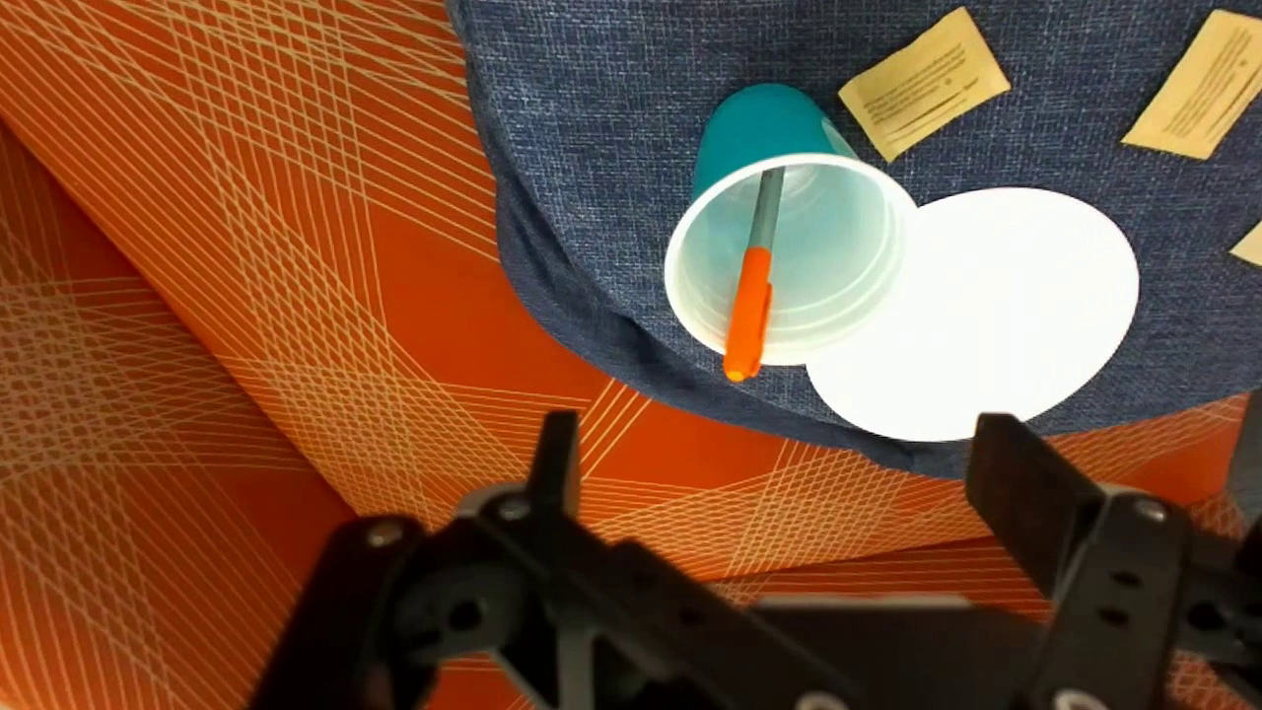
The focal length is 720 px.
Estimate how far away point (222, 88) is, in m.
0.613
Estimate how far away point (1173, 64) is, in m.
0.341
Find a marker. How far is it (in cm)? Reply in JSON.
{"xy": [751, 309], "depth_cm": 29.8}
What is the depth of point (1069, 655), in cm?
7.6
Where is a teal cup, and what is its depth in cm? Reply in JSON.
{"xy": [848, 210], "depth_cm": 32.1}
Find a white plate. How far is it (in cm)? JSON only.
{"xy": [1001, 323], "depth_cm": 44.1}
